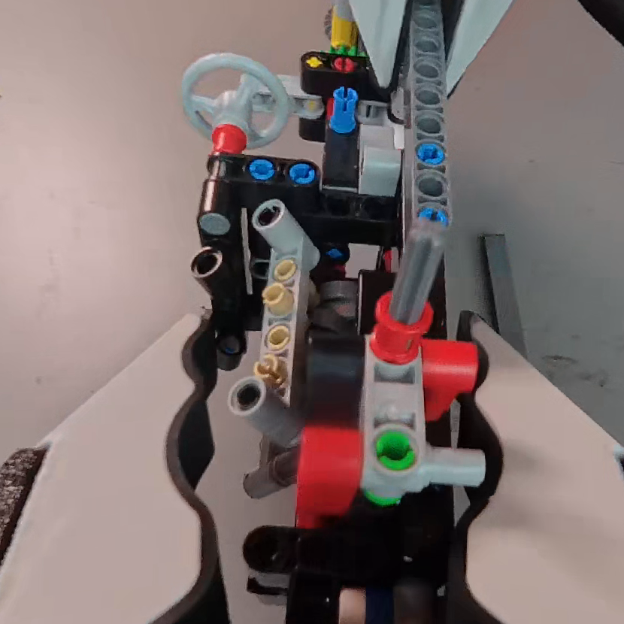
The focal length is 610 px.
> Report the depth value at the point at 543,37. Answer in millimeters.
301
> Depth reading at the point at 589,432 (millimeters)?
94
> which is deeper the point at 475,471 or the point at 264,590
point at 264,590
